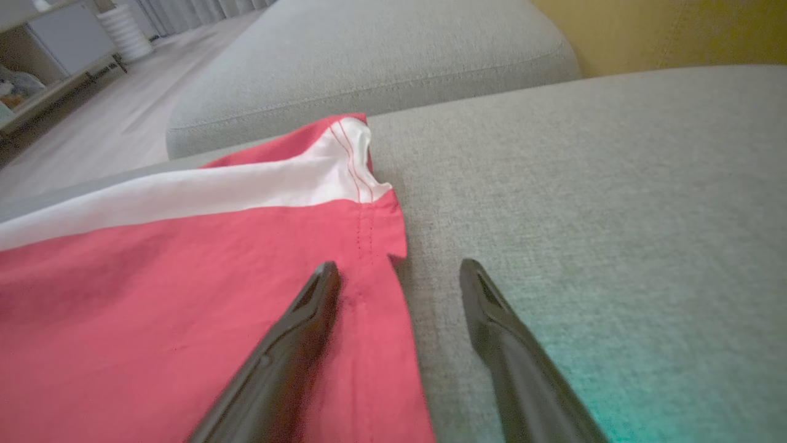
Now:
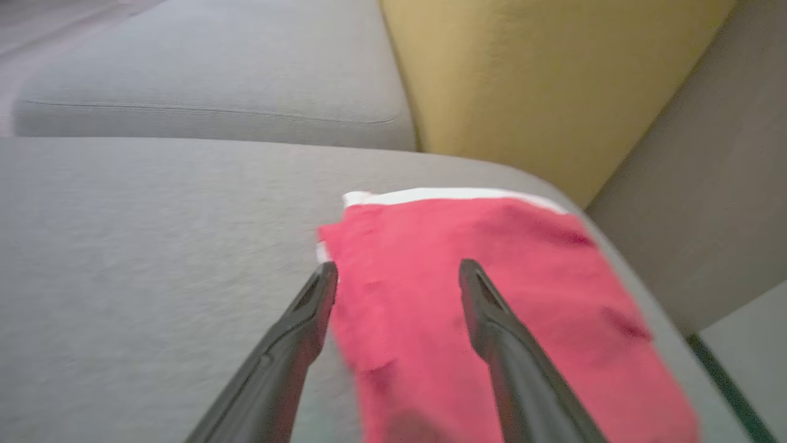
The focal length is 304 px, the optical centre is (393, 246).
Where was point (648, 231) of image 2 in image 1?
out of view
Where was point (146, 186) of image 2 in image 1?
hidden
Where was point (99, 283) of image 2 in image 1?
hidden
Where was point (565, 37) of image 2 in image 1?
out of view
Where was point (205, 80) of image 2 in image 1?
[335, 64]
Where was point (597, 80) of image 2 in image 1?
out of view
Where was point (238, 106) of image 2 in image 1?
[376, 80]
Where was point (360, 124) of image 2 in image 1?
[521, 64]
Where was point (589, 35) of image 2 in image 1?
out of view
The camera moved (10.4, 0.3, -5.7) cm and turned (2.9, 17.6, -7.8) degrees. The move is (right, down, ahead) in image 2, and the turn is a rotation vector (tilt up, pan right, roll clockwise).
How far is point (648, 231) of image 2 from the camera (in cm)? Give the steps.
Match in image 1: out of view, so can't triangulate
Depth: about 46.5 cm
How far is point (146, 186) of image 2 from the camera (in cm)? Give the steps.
Match in image 1: hidden, so can't triangulate
Depth: about 21.5 cm
